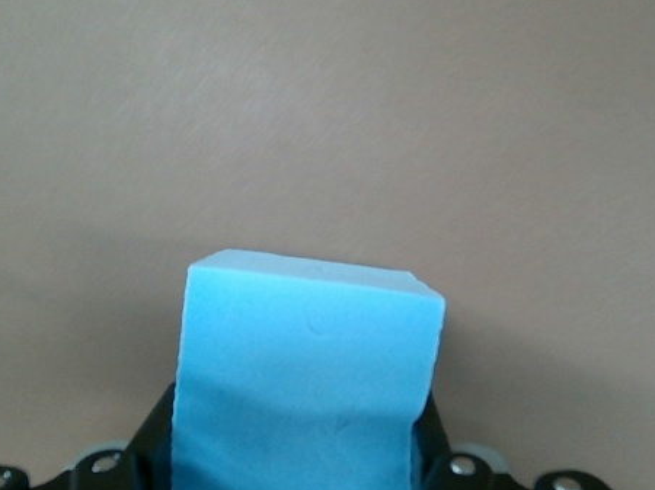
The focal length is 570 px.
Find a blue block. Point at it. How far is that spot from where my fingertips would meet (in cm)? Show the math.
Where the fingertips would meet: at (302, 412), depth ≈ 16.4 cm
Blue block: at (309, 356), depth ≈ 13.5 cm
Ahead = object depth - fingertip depth = 13.5 - 16.4 = -2.9 cm
Right of the fingertips ≈ 0.3 cm
Down from the fingertips ≈ -2.4 cm
Total distance = sqrt(ahead^2 + right^2 + down^2) = sqrt((-2.9)^2 + 0.3^2 + (-2.4)^2) = 3.8 cm
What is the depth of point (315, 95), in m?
0.19
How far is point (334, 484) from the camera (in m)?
0.14
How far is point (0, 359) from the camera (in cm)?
18.5
